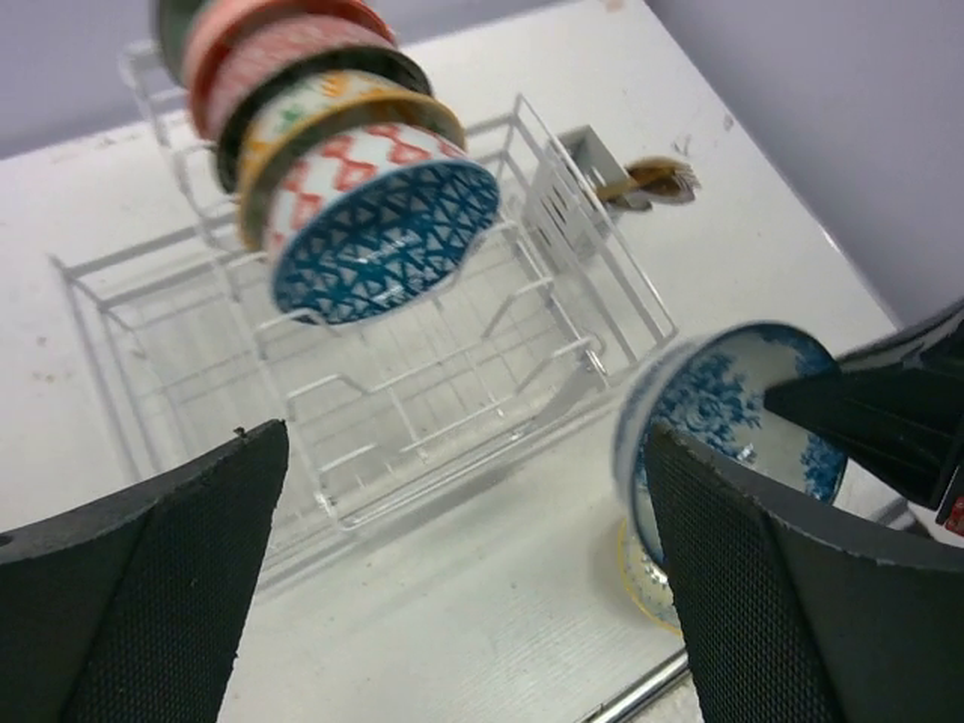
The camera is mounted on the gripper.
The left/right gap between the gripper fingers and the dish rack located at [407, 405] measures sixty-seven millimetres to the left.
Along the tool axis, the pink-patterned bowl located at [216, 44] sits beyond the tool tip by two hundred five millimetres.
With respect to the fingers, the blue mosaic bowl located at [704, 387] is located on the right.
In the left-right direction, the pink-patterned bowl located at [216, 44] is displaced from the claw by one hundred fifteen millimetres to the left.
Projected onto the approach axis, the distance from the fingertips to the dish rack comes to two hundred fifty-four millimetres.
